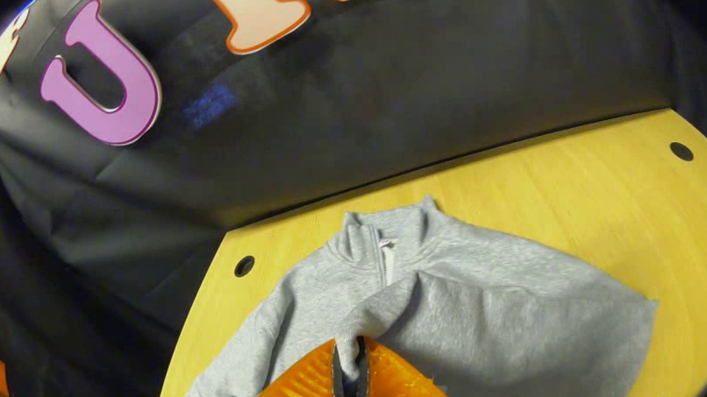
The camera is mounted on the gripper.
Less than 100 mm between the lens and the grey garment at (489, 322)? No
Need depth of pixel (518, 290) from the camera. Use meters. ~0.224 m
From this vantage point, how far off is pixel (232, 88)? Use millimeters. ~372 mm
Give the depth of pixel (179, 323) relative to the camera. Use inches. ~26.0 in
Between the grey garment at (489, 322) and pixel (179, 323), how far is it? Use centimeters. ~85.9 cm
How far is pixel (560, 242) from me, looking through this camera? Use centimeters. ~27.3 cm
